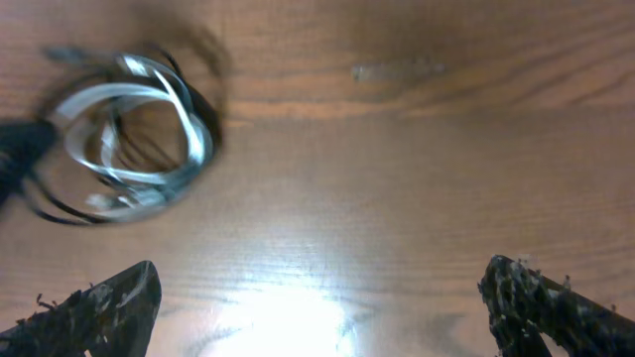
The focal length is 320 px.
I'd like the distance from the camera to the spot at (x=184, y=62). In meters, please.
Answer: About 0.327 m.
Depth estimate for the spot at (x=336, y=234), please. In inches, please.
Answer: Estimated at 11.9 in.
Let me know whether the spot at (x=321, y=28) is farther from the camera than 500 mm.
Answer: No
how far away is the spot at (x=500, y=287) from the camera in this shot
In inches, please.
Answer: Close to 3.4 in.
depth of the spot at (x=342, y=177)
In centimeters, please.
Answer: Looks like 30.3 cm.
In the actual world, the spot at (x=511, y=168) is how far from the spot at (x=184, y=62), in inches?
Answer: I'd say 13.0 in.
